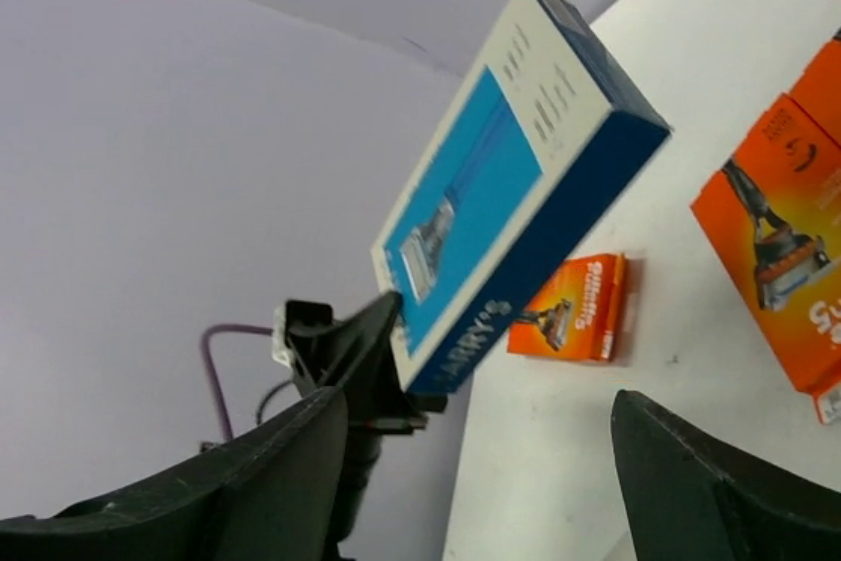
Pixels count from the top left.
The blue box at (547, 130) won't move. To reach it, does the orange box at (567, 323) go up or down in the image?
Up.
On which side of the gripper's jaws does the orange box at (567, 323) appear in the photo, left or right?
Right.
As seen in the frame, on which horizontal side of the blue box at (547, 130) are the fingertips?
Left.
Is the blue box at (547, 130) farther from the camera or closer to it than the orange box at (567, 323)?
Closer.
